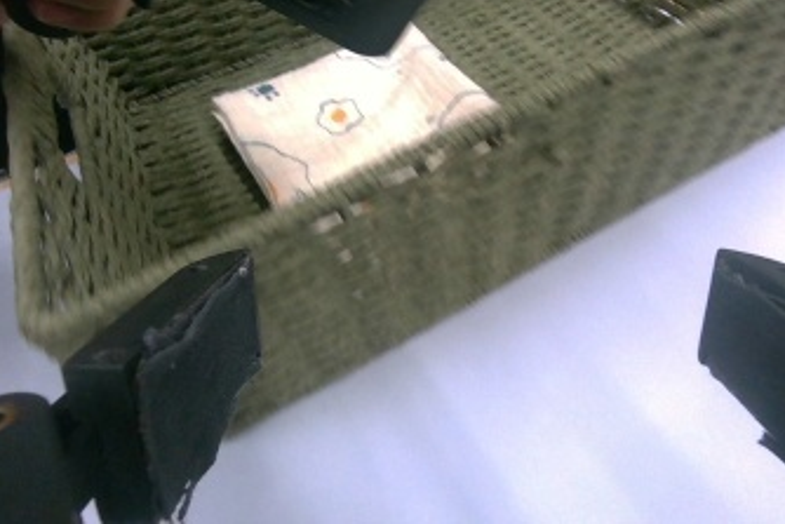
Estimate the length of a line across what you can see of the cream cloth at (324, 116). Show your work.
Physical size ≈ 13.4 cm
Edges: (242, 155), (446, 59)
Size in pixels = √((446 - 242)² + (155 - 59)²) = 225 px
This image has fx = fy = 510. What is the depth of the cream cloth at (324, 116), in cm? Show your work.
Depth = focal length × physical size / size in pixels = 510 × 13.4 / 225 = 30.4 cm
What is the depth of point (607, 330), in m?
0.243
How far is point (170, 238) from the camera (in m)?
0.283
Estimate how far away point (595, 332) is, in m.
0.242
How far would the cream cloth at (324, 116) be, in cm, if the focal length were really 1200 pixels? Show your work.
Depth = focal length × physical size / size in pixels = 1200 × 13.4 / 225 = 71.5 cm
